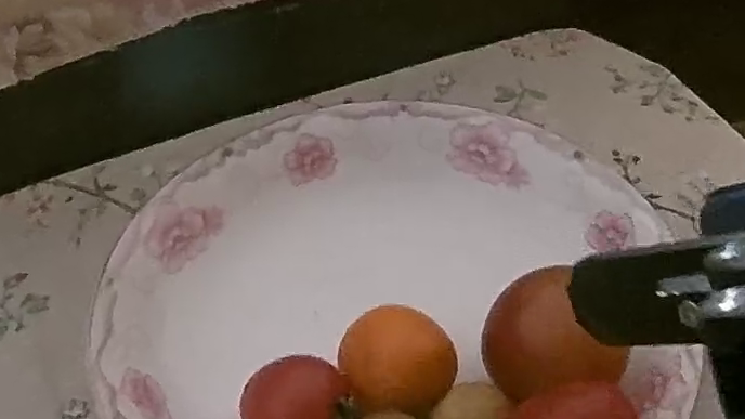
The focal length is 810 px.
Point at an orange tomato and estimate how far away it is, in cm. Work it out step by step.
Pixel: (395, 354)
Endpoints: (338, 355), (457, 363)
Apparent size = √((457 − 338)² + (363 − 355)²) = 119 px
Actual size ≈ 3.4 cm
Distance = focal length × actual size ÷ apparent size = 810 × 3.4 ÷ 119 = 23.1 cm
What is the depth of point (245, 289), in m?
0.27
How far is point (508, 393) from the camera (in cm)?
21.7
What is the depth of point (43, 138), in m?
0.32
